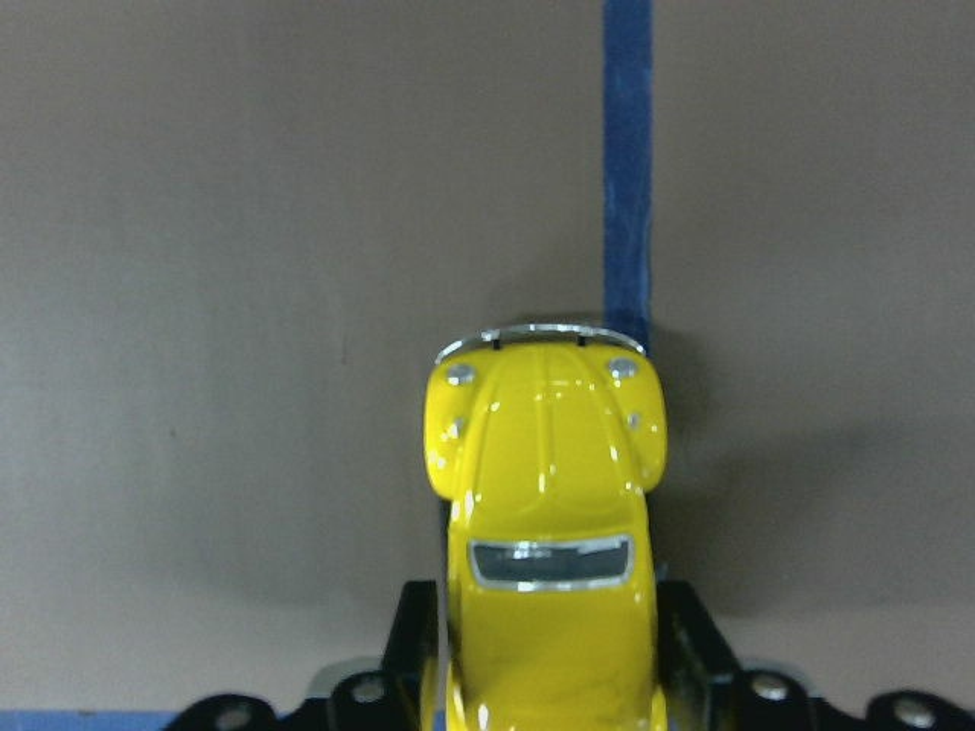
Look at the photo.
how far from the yellow beetle car at <546, 427> are the gripper tips right now
5.3 cm
